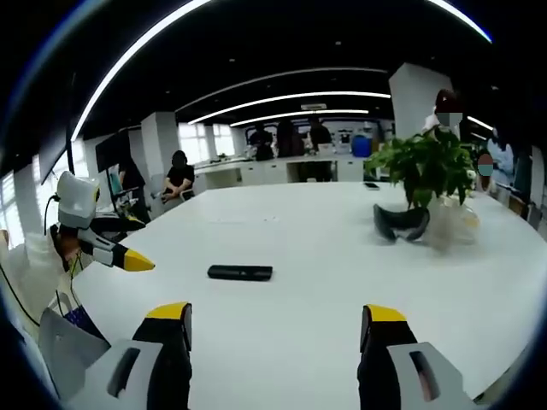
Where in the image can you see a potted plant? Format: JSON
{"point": [425, 171]}

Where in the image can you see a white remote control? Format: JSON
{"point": null}

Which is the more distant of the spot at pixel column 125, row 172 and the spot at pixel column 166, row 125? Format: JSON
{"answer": "spot at pixel column 166, row 125"}

